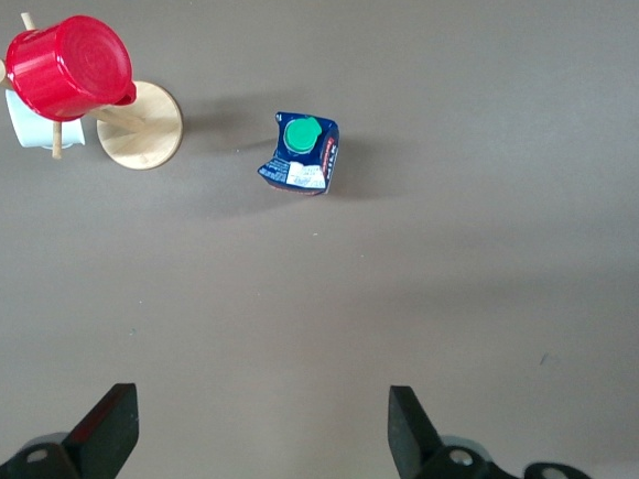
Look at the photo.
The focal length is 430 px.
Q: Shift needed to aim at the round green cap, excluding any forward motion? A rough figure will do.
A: 1 inch right, then 6 inches up.
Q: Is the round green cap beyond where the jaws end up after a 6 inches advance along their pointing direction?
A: Yes.
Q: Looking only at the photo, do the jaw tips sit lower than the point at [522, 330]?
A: Yes.
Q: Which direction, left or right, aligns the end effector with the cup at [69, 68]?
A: Left.
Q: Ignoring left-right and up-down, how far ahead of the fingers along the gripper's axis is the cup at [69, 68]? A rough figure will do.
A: 7 inches.
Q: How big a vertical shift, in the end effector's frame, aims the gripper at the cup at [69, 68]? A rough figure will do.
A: 7 inches up.
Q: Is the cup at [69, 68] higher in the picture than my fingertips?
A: Yes.
